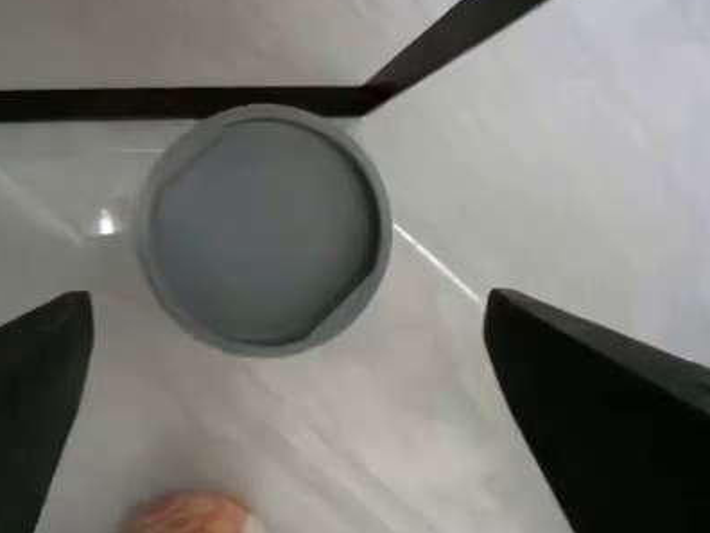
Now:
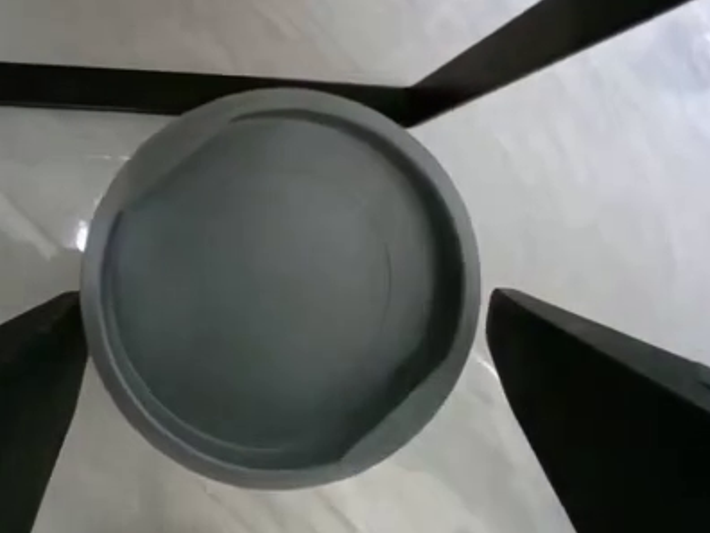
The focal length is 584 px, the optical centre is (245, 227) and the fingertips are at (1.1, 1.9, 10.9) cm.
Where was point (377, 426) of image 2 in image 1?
[325, 319]
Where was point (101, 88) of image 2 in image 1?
[112, 104]
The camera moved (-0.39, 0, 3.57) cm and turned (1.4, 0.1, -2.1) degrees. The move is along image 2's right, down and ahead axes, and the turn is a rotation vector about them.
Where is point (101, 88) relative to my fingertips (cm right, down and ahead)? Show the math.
In image 1: (112, 104)
Lens distortion: small
With the camera's turn undone = (112, 104) rotated by (-1.4, -0.1, 2.1) degrees = (116, 114)
Disparity in y = 114 - 88 = 26 px
Pixels from centre = 114 - 227 = -113 px
Depth = (focal length × move down - pixels from centre × move ahead) / disparity = (584 × 0 - (-113) × 3.57) / 26 = (0 - (-403.41)) / 26 = 403.41 / 26 = 15.5 cm
Right of the camera = (x - centre x) × depth / focal length = (101 - 245) × 15.5 / 584 = -3.8 cm
Down from the camera = (y - centre y) × depth / focal length = (88 - 227) × 15.5 / 584 = -3.7 cm
Offset = (right, down, depth) - fingertips = (-3.8, -3.7, 15.5) - (1.1, 1.9, 10.9) = (-4.9, -5.6, 4.6) cm
If I closed now, would that point be between the fingertips? no
